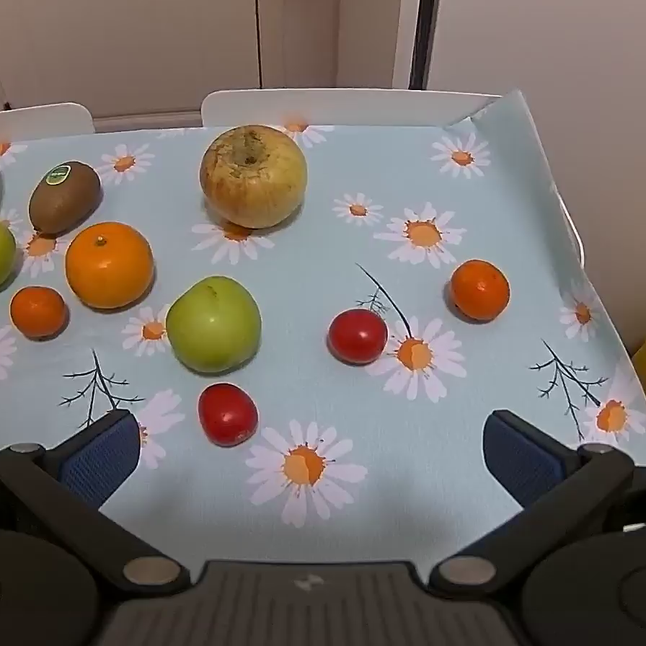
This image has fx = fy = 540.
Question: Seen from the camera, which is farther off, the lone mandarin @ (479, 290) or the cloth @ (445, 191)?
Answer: the cloth

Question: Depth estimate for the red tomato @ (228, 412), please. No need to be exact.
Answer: 27cm

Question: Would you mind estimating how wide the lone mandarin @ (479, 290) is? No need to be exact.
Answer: 4cm

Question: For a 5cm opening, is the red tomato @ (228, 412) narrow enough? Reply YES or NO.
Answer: YES

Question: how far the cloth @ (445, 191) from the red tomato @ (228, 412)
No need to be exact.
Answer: 25cm

